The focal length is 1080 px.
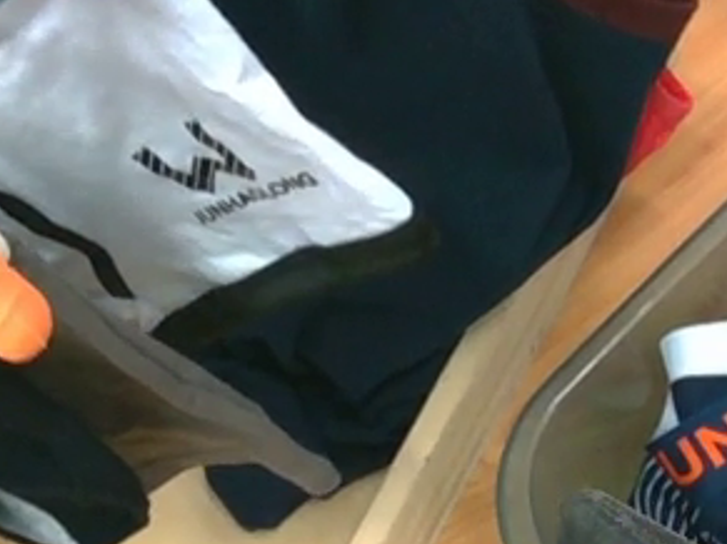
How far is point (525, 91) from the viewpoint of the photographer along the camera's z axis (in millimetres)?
474

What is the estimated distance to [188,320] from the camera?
417 mm

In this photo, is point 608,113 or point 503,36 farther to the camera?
point 608,113

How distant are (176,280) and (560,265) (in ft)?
0.866

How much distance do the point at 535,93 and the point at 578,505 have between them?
350 millimetres

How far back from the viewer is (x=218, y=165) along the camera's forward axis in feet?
1.095

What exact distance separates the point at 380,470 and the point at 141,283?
0.233m

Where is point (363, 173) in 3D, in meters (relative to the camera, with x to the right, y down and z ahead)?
(-0.001, -0.029, 0.328)

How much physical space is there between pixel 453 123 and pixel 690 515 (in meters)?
0.200

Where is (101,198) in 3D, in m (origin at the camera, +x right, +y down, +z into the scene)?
(-0.088, -0.024, 0.356)

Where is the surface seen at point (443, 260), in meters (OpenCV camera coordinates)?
(0.036, -0.005, 0.521)

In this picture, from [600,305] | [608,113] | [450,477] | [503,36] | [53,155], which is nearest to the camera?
[53,155]

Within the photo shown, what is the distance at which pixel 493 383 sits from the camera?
0.568 m

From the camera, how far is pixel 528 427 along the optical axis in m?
0.489

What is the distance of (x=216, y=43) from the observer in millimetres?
283

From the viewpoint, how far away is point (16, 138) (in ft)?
1.060

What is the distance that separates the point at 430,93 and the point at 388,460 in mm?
196

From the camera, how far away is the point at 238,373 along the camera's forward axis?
0.604m

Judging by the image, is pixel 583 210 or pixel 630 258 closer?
pixel 583 210

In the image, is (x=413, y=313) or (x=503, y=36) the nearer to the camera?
(x=503, y=36)

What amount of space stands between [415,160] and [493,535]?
0.636 feet

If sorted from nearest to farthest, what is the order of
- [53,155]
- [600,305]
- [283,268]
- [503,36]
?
[53,155]
[283,268]
[503,36]
[600,305]

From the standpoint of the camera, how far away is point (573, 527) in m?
0.143
